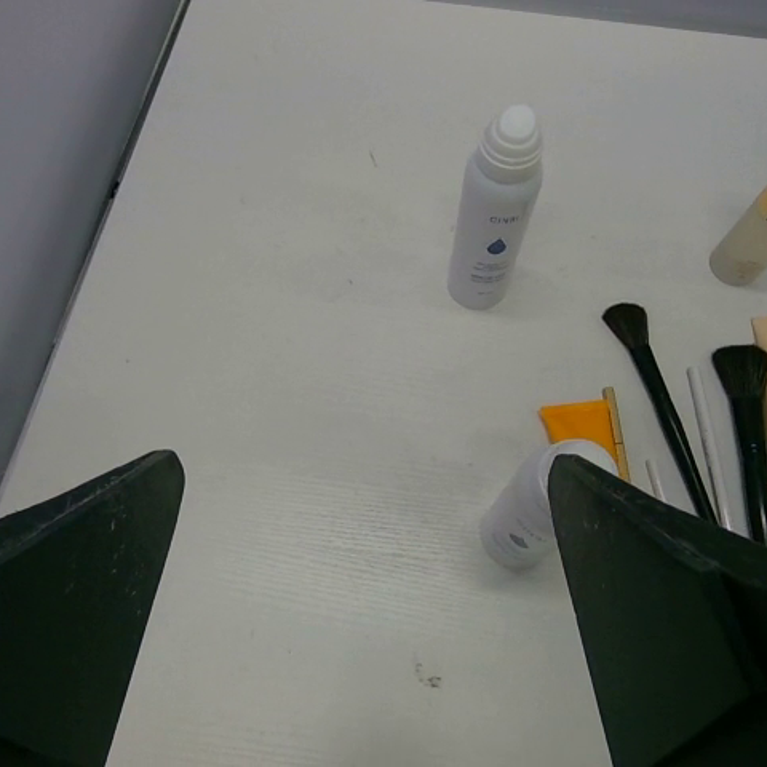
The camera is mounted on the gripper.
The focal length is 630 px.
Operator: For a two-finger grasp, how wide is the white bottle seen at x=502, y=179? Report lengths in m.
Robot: 0.039
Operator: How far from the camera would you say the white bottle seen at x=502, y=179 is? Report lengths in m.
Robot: 0.320
